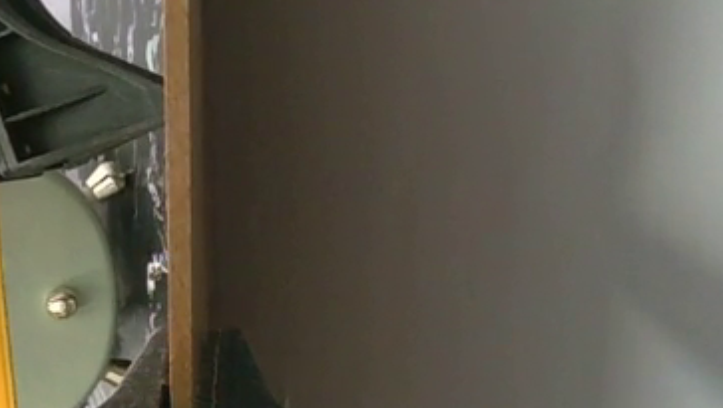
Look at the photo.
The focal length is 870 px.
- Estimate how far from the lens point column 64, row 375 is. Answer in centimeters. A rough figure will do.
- 59 cm from the camera.
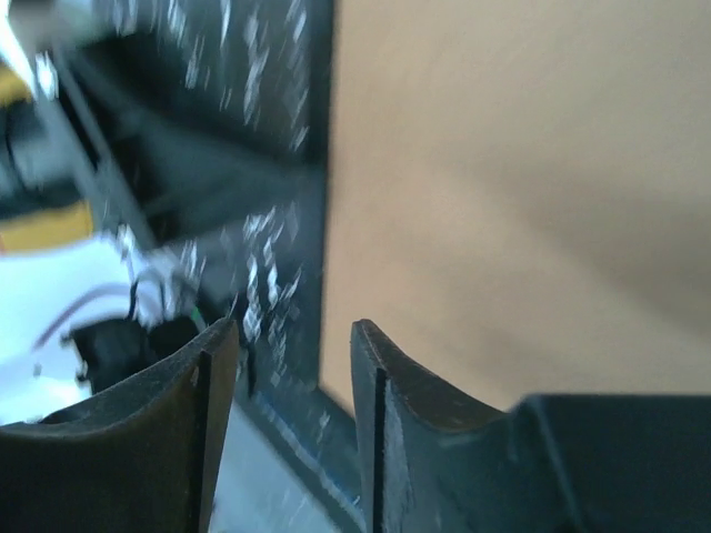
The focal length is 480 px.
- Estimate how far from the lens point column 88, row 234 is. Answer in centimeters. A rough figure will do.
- 45 cm from the camera.
